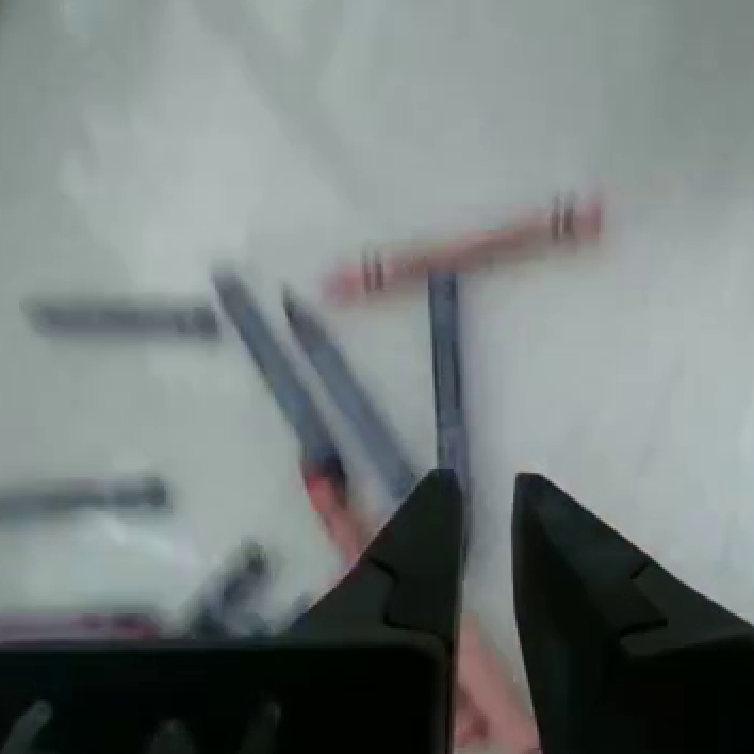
Scanning the image from left to right, is the red crayon located at <565, 224> passed before the blue-grey crayon located at <446, 326>? -> no
If the image were flipped so that left becomes right, which side of the blue-grey crayon located at <446, 326> would the red crayon located at <565, 224> be on, right or left? -> left
